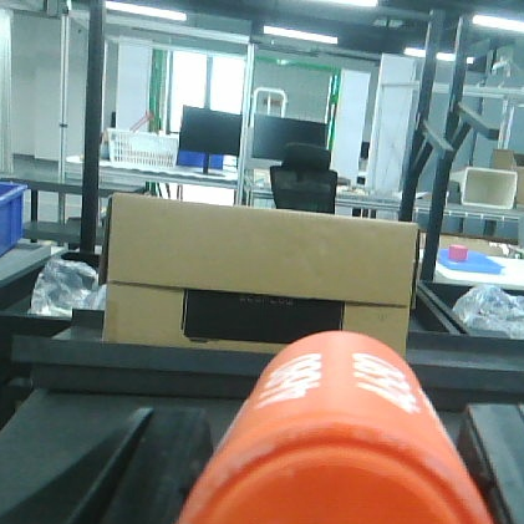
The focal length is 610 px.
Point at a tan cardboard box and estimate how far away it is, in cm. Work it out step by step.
Pixel: (209, 276)
Endpoints: (109, 267), (412, 289)
Apparent size = √((412 − 109)² + (289 − 267)²) = 304 px
Actual size ≈ 44.8 cm
Distance from the camera = focal length × actual size / apparent size = 610 × 44.8 / 304 = 89.9 cm
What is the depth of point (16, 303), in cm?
137.7
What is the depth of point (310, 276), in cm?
92.3
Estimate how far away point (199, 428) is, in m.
0.10
